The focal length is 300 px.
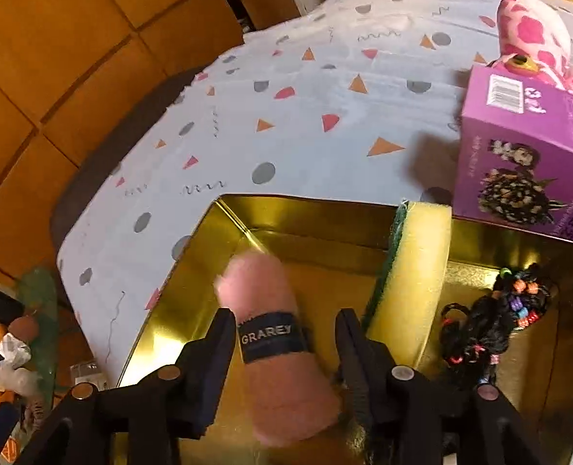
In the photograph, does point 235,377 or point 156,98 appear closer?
point 235,377

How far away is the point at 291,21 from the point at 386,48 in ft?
1.07

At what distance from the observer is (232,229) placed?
259 mm

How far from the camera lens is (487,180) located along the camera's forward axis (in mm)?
144

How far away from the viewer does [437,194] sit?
21.6cm

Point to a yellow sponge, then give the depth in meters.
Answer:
(418,276), 0.125 meters

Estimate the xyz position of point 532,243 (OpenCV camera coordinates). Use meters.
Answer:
(0.142, 0.006, 0.128)

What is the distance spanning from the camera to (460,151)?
142 mm

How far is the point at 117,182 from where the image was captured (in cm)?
46.1

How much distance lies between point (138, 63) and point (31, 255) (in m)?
0.64

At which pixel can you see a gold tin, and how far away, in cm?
[243,218], 25.6 cm

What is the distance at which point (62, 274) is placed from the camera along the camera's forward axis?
0.39 metres

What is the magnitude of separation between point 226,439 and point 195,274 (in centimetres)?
13.3

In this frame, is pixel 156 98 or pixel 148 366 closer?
pixel 148 366

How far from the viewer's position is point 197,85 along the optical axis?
53.7 centimetres

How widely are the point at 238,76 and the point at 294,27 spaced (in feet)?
0.63

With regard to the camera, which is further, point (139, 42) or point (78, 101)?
point (139, 42)

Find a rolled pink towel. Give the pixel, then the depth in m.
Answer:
[279,349], 0.160 m

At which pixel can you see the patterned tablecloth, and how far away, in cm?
(292, 92), 37.1 cm

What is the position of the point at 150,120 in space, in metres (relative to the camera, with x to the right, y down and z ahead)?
(-0.290, -0.239, 0.557)

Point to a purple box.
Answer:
(549, 160)

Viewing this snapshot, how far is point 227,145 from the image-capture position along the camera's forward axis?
369 mm
